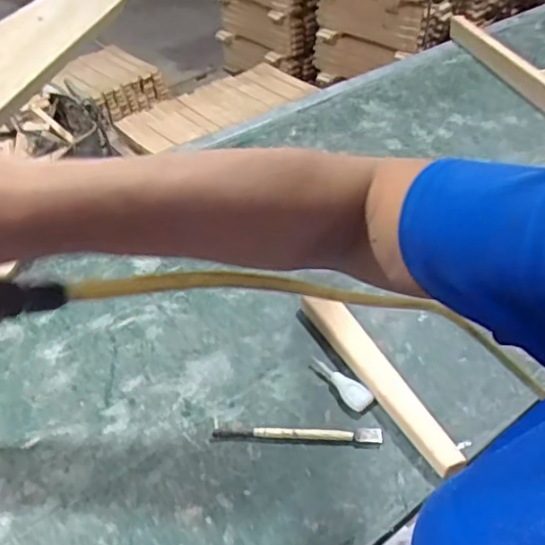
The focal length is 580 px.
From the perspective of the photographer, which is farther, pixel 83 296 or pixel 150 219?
pixel 83 296

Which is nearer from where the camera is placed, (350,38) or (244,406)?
(244,406)

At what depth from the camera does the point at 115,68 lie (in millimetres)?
2212

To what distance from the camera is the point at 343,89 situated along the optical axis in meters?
1.419

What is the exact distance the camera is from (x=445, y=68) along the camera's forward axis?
1.540 m

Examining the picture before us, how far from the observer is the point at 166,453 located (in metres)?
0.706

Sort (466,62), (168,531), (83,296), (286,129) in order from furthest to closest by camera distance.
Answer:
(466,62)
(286,129)
(168,531)
(83,296)

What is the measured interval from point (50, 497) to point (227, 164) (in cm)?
54.5

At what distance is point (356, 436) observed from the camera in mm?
723

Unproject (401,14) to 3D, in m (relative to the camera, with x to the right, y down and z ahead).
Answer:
(0.485, -0.971, 2.188)

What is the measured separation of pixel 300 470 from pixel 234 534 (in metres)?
0.106

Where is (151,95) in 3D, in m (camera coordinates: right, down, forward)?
(-0.456, -0.669, 2.194)

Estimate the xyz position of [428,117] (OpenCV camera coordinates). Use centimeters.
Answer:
(36.2, -36.0, 134.9)

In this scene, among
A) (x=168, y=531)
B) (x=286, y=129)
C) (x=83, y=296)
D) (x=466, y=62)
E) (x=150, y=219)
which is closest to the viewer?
(x=150, y=219)

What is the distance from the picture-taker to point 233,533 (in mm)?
638

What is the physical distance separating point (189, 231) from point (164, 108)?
1.892 metres

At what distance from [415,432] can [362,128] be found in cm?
79.2

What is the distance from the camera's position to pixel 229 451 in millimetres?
708

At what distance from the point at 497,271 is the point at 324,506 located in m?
0.464

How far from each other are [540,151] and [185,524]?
1.047 m

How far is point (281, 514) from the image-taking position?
0.652 metres

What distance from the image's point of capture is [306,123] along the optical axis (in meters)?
1.297

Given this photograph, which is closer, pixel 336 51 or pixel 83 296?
pixel 83 296
